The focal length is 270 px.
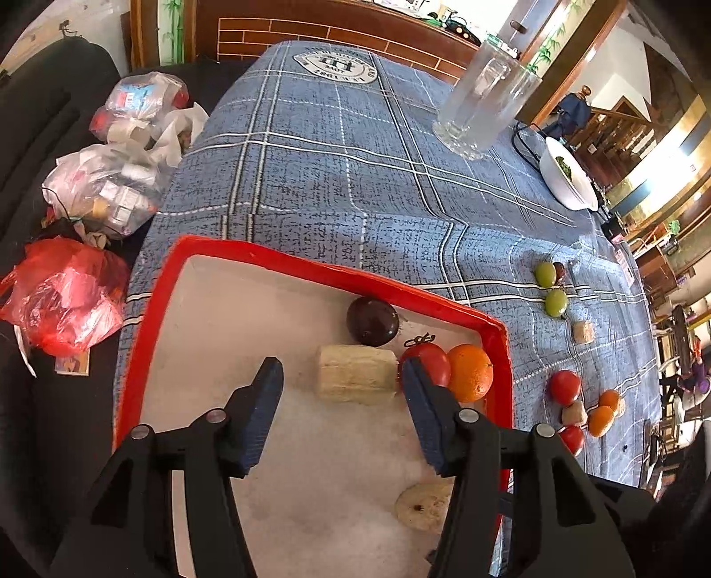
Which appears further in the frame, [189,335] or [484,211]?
[484,211]

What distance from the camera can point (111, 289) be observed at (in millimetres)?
346

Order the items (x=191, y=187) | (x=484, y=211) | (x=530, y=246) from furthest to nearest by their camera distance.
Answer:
(x=484, y=211) → (x=530, y=246) → (x=191, y=187)

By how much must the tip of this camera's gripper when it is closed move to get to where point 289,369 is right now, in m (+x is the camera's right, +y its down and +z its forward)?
(-0.026, 0.004, 0.000)

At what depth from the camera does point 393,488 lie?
123mm

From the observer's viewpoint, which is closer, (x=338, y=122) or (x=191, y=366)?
(x=191, y=366)

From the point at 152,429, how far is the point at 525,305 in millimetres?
270

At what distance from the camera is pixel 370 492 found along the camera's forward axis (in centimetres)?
11.9

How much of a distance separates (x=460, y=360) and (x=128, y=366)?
0.163m

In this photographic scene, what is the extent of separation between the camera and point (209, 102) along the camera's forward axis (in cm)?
53.9

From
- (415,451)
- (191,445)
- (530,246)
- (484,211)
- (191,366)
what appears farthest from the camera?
(484,211)

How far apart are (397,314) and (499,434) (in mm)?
86

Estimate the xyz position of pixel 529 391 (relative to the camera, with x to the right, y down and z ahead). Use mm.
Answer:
(154, 81, 175)

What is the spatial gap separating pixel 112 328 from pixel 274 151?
424 mm

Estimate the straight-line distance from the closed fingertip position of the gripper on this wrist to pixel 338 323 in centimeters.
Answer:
2.3

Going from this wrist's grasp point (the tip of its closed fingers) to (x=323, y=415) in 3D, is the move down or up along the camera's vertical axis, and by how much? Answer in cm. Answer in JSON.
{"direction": "down", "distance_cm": 2.7}

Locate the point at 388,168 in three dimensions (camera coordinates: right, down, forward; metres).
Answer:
(0.042, -0.113, 0.230)

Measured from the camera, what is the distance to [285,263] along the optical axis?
128mm

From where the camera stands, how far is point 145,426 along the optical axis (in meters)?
0.063

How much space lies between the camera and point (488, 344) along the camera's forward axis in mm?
166

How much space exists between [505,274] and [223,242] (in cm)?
22.9

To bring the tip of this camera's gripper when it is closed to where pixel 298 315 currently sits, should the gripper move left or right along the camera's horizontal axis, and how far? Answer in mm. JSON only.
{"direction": "left", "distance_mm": 22}

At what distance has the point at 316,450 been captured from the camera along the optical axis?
0.394ft

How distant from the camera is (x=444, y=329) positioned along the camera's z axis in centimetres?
16.5

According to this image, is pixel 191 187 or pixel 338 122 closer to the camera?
pixel 191 187

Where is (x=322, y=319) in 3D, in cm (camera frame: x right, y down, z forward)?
(-1.0, 1.4, 14.3)

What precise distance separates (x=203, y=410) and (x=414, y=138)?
31.5 cm
